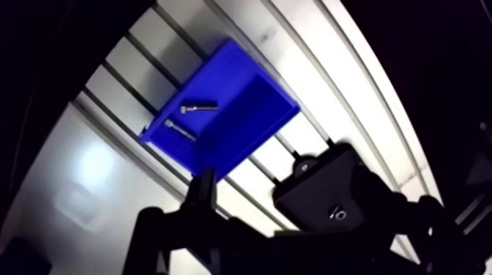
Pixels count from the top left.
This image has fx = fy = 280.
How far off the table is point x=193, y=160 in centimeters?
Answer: 2.2 centimetres
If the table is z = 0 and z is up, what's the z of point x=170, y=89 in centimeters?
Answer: 0.0 centimetres
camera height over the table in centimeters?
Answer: 34.0 centimetres
